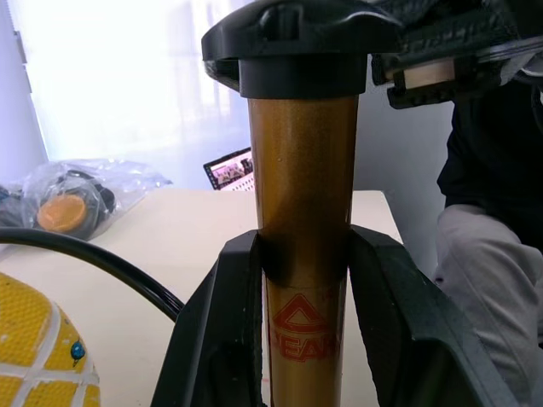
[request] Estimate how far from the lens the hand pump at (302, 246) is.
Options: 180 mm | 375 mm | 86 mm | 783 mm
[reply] 86 mm
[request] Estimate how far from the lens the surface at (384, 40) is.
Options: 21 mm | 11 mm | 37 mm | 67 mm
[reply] 67 mm
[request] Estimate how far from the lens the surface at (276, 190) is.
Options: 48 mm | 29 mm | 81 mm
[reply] 81 mm
